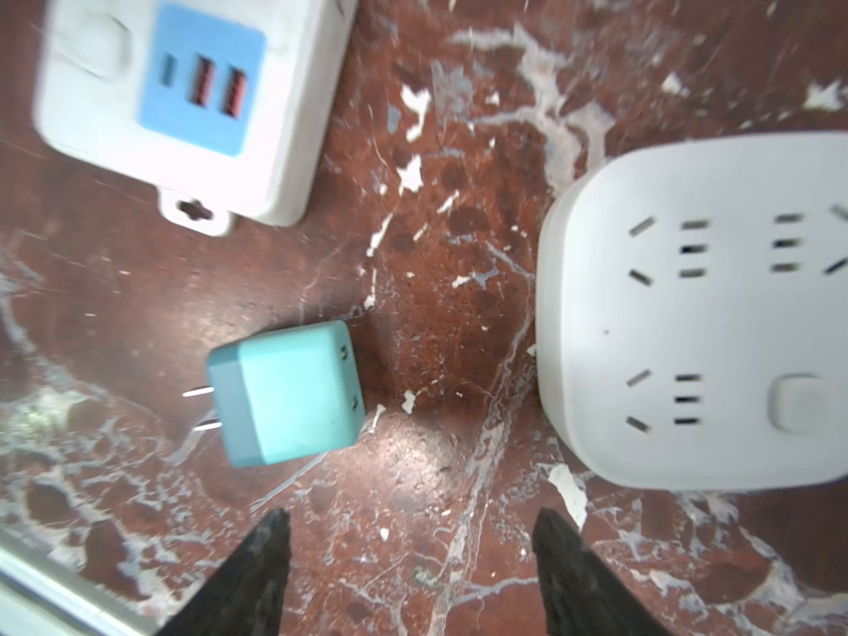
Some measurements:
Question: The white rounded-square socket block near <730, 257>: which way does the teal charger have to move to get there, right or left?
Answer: right

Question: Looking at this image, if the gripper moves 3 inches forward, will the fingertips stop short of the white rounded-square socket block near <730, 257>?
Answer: no

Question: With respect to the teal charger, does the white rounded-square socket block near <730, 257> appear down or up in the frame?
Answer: up

